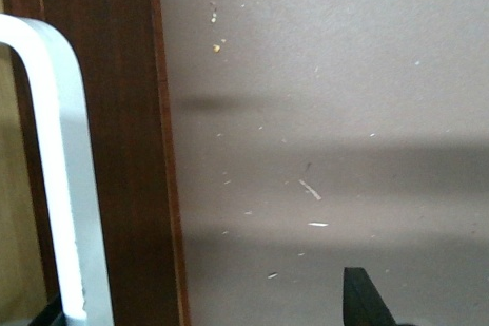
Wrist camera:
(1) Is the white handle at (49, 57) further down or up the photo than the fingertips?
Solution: up
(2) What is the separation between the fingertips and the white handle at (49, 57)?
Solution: ~107 millimeters
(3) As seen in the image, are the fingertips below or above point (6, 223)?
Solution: below
